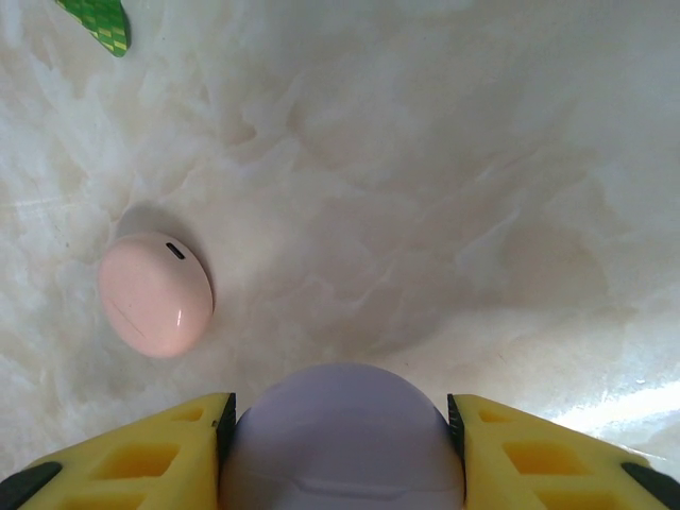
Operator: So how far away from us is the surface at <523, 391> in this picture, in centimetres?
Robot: 11.5
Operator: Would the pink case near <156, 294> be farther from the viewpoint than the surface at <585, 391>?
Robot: yes
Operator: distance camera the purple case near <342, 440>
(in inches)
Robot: 3.0
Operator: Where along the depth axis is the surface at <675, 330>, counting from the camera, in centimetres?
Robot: 9.5
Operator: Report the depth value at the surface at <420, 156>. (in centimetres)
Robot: 11.0
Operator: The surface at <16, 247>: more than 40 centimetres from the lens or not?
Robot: no
